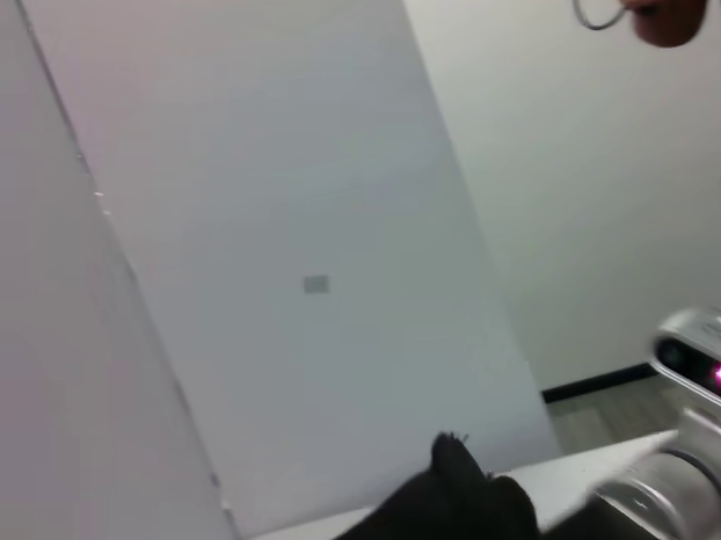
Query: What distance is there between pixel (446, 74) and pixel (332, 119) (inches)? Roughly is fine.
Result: 68 in
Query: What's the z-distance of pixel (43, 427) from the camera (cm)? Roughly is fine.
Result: Estimated at 59 cm.
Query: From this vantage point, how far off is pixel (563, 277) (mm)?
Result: Roughly 2630 mm.
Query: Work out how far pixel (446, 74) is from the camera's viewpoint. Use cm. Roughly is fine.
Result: Close to 242 cm.
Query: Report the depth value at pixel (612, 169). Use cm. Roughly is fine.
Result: Estimated at 249 cm.
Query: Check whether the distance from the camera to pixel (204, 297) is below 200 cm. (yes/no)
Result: Yes
